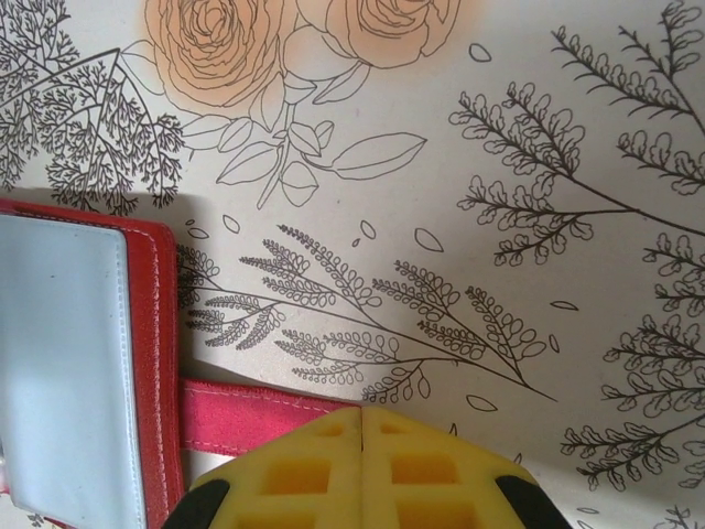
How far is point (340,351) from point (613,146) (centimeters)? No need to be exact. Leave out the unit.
7
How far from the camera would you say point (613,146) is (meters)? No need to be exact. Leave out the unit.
0.08
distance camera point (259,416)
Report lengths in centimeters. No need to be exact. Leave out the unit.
11
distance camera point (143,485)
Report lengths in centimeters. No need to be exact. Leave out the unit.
11
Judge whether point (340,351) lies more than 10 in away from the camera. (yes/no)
No
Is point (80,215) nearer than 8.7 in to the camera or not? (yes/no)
Yes
